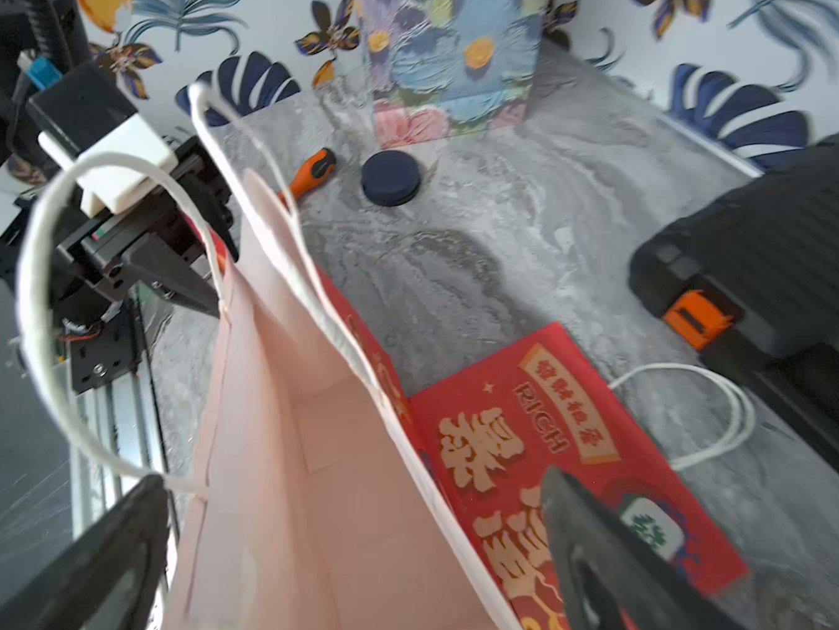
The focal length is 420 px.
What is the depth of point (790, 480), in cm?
33.3
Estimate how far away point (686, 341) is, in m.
0.384
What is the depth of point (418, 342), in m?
0.443
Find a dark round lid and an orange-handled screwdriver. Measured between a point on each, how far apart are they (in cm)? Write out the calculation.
Dark round lid: pixel (392, 169), depth: about 56.4 cm
Orange-handled screwdriver: pixel (317, 167), depth: about 58.4 cm
Offset in the image plane: about 10.3 cm
Depth offset = 58.4 - 56.4 = 2.0 cm
Total distance = sqrt(offset in the image plane^2 + depth offset^2) = sqrt(10.3^2 + 2.0^2) = 10.5 cm
